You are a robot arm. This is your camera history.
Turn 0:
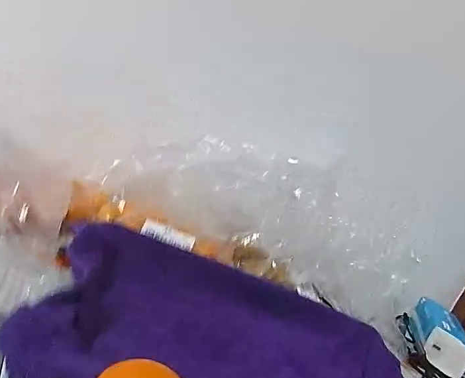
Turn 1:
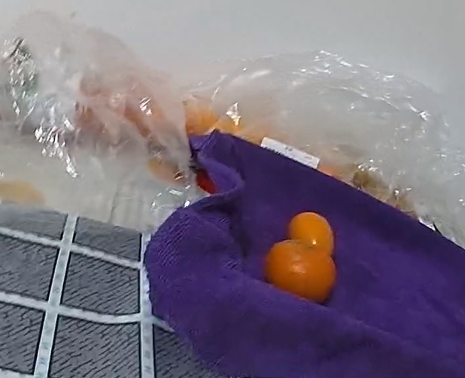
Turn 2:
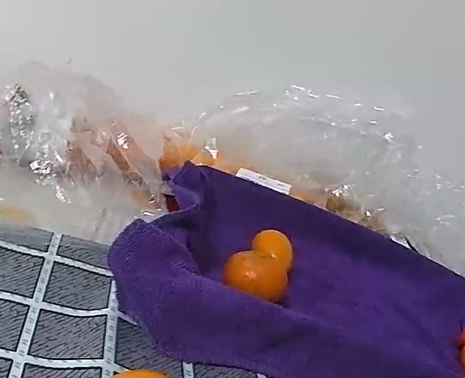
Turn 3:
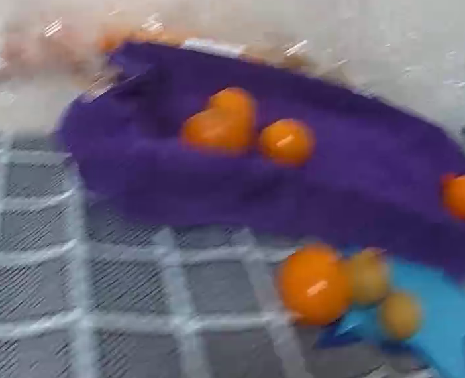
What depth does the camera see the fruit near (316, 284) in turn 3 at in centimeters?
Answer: 17 cm
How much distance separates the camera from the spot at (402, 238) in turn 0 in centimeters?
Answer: 64 cm
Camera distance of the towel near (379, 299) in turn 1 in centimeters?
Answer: 28 cm
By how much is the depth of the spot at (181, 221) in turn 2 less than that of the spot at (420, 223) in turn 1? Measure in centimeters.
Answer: 13 cm
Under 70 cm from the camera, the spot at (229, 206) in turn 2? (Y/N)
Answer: Y
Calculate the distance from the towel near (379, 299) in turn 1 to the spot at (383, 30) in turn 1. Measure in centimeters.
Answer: 34 cm
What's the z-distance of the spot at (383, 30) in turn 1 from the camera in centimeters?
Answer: 45 cm
